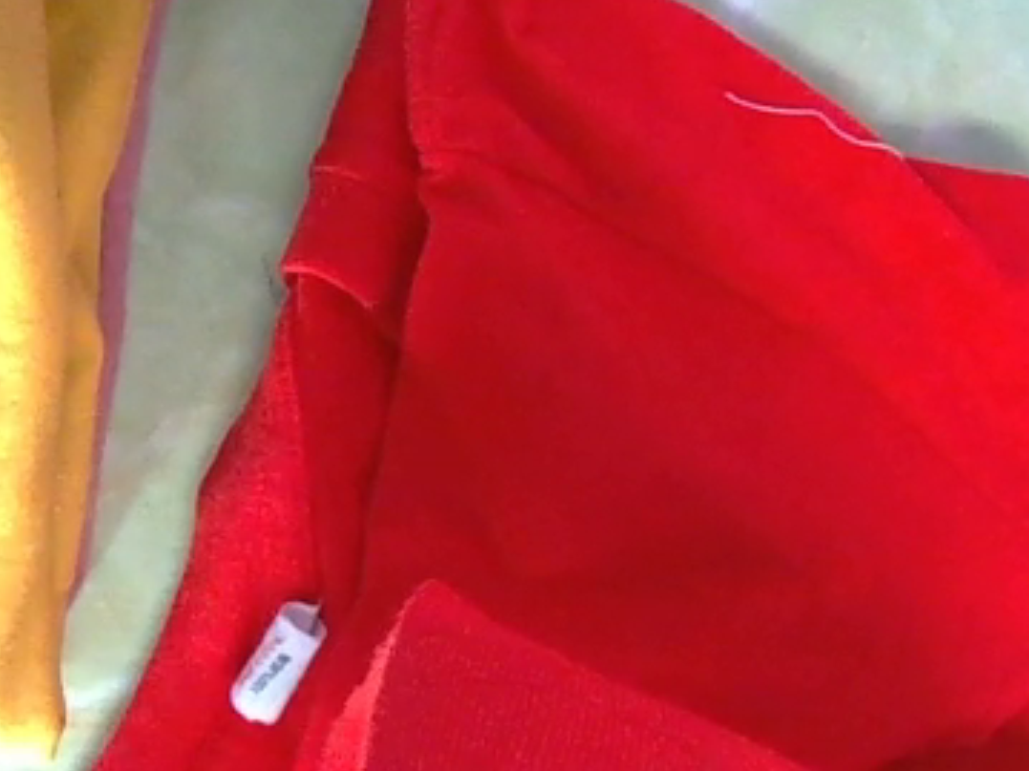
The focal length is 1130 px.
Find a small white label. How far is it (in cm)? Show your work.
Position in the image: (276, 669)
Endpoints: (247, 719), (310, 606)
Apparent span = √((310 − 247)² + (719 − 606)²) = 129 px
True span ≈ 2.7 cm
Depth = focal length × true span / apparent span = 1130 × 2.7 / 129 = 23.7 cm
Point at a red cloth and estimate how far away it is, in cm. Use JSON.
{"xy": [740, 477], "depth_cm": 25.7}
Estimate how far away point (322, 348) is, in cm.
22.2
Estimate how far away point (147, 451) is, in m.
0.23
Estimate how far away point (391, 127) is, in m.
0.22
